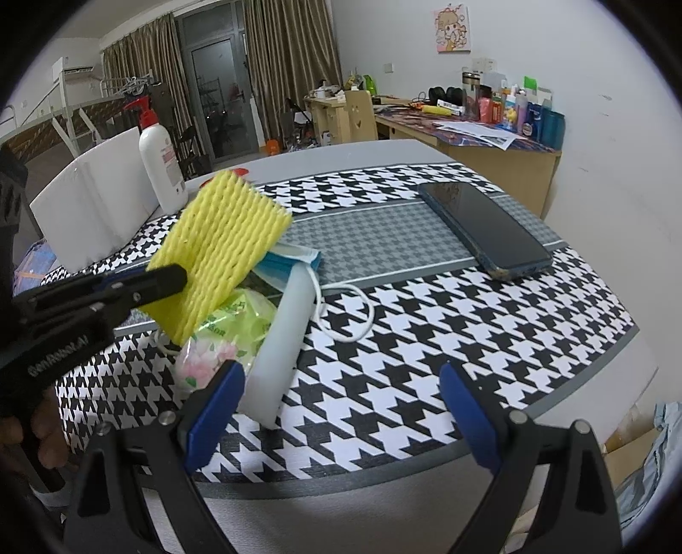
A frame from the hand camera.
### Which direction of camera yaw, left or right, would bring the dark phone closer to the middle of the image?
right

### After exchanging the positions of the dark phone and the white foam tube, would the camera see the white foam tube as the more distant of the two?
yes

### If the camera pans left, does the dark phone leave the frame earlier or later than whatever is at the centre right now?
earlier

### If you read the image row by row starting at the bottom edge, which of the dark phone or the white foam tube comes up first?
the white foam tube

### A curtain is lowered over the photo from its top edge. Which of the dark phone or the white foam tube gets covered first?
the dark phone

